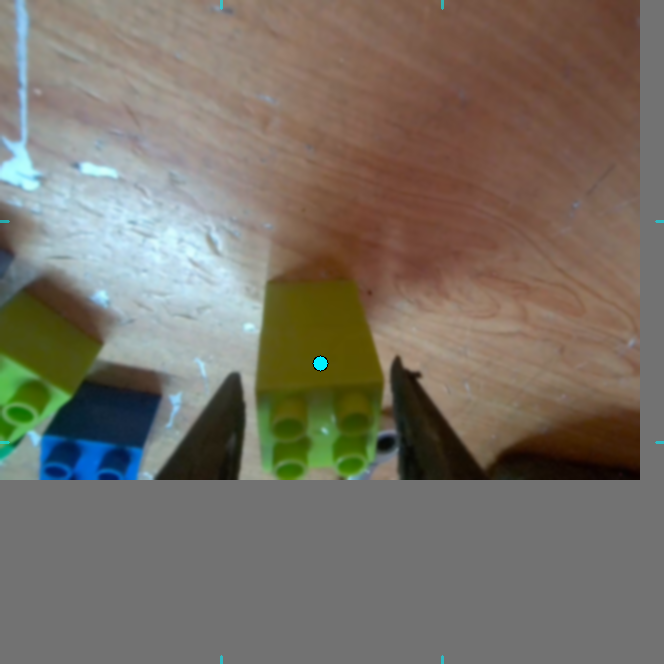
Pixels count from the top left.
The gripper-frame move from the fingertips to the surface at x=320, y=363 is 0.1 cm left, 1.7 cm up and 0.5 cm back.
